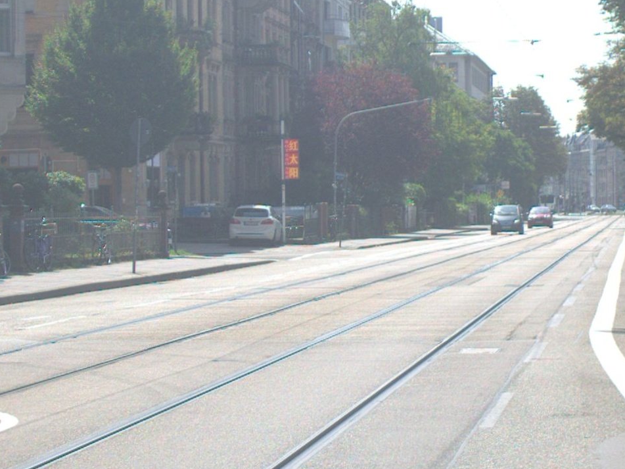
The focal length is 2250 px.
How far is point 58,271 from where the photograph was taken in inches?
1872

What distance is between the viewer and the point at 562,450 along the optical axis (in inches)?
536

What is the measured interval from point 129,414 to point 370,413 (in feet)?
5.80

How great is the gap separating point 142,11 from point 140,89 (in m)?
2.97

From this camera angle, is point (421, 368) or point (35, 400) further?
point (421, 368)

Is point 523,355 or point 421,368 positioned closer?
point 421,368

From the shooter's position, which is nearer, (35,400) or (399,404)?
(399,404)

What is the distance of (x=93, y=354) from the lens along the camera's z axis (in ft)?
75.4

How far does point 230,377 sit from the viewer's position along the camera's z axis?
1997 cm

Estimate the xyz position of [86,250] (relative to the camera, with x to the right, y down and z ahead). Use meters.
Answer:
(-5.29, 0.38, 52.55)

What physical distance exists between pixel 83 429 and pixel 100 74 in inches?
2219

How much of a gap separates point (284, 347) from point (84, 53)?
48.9 metres

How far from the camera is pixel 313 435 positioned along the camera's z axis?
14.8 meters

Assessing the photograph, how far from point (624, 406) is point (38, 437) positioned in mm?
4367

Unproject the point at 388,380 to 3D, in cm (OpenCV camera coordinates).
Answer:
(65, 123, 1914)

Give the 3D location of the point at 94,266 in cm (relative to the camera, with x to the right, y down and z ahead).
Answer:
(-498, 73, 5142)

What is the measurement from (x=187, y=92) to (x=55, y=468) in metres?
58.6

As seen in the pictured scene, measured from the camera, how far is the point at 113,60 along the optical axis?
235ft

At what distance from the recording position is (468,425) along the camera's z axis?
49.3ft

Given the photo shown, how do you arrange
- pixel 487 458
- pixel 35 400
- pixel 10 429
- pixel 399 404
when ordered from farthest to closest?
1. pixel 35 400
2. pixel 399 404
3. pixel 10 429
4. pixel 487 458

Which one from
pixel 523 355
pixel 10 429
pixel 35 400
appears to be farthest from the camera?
pixel 523 355

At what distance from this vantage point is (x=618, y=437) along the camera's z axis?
1441 centimetres

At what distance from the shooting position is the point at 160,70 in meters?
71.2
